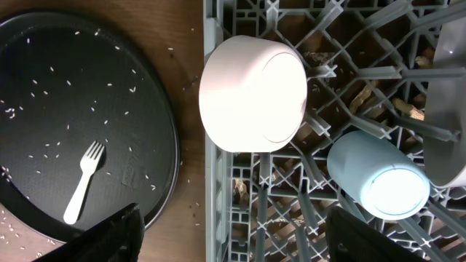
If the light-blue cup were dragged vertically to the bottom of the photo, would the bottom-left quarter contain it?
1: yes
2: no
2
Suppose the image were accidentally flipped left-to-right. On which side of centre would the light-blue cup then be, left or right?
1: right
2: left
2
